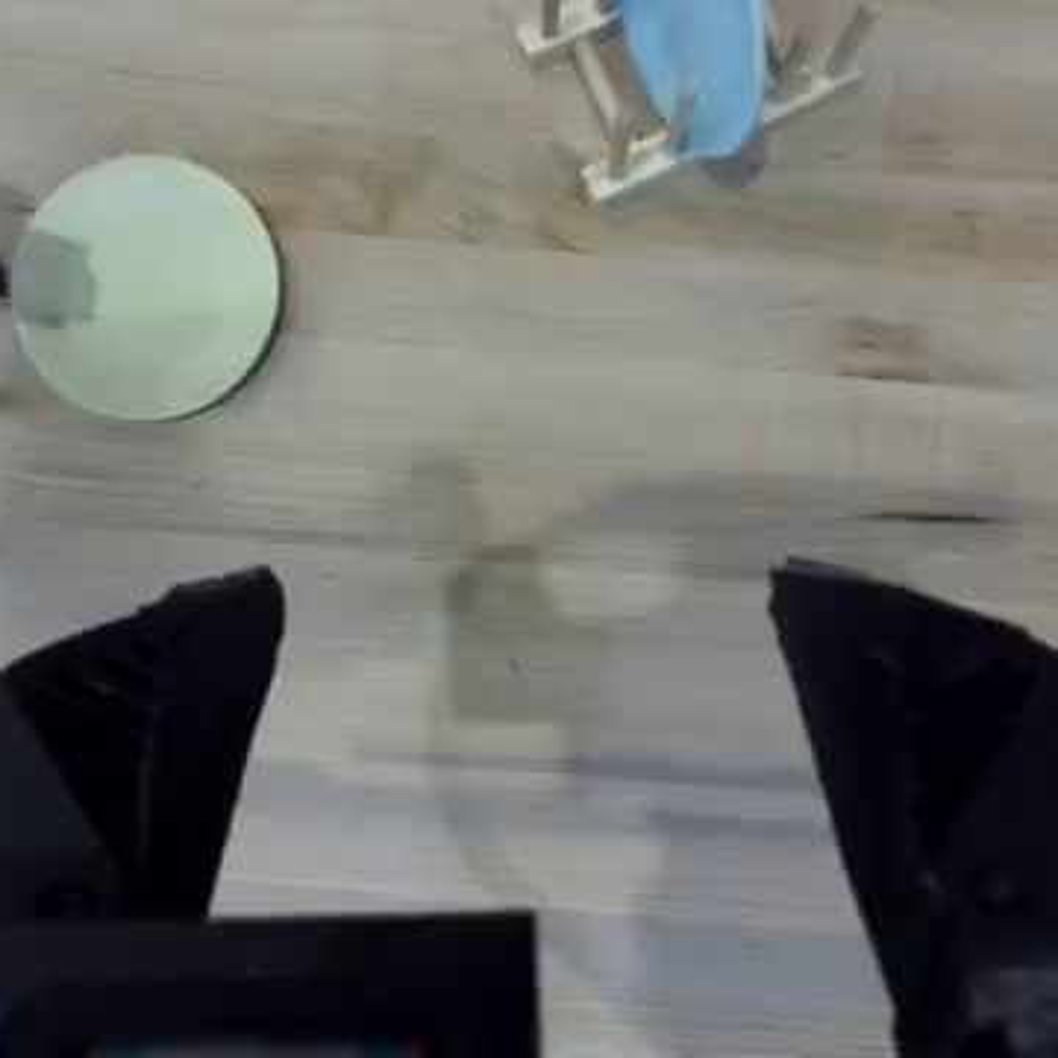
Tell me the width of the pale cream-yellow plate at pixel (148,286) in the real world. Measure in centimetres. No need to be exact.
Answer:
~12 centimetres.
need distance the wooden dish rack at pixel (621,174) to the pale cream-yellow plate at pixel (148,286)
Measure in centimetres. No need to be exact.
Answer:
~21 centimetres.
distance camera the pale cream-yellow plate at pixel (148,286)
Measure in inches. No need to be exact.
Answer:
~18 inches.
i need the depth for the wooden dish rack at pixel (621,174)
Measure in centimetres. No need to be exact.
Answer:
~45 centimetres.
